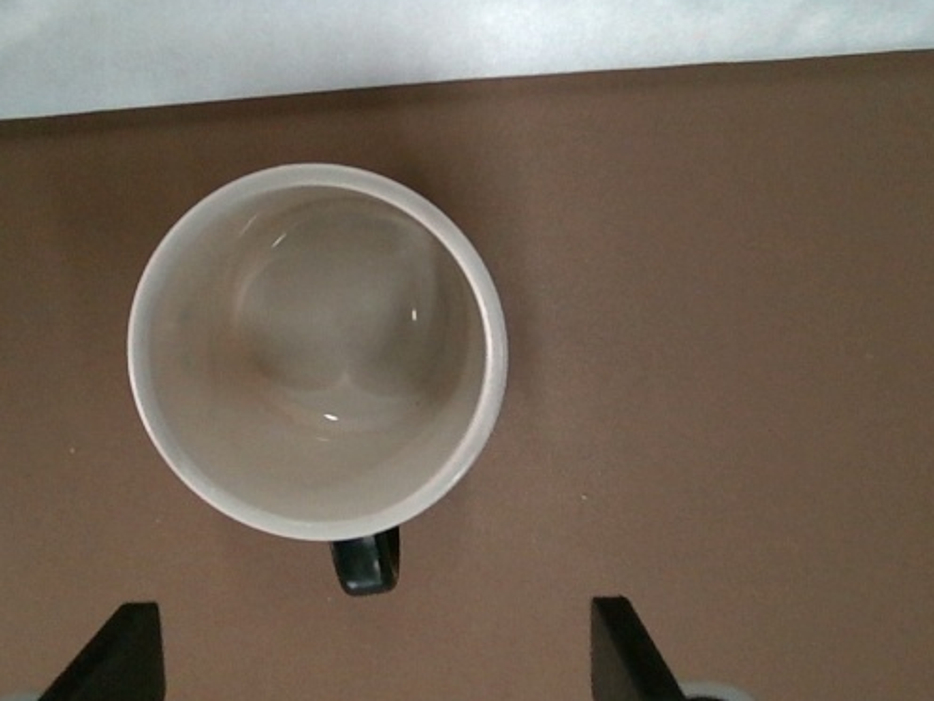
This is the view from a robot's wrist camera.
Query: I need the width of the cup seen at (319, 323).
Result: I'd put it at 3.8 in.
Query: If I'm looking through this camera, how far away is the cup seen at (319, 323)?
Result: Its depth is about 10.5 in.
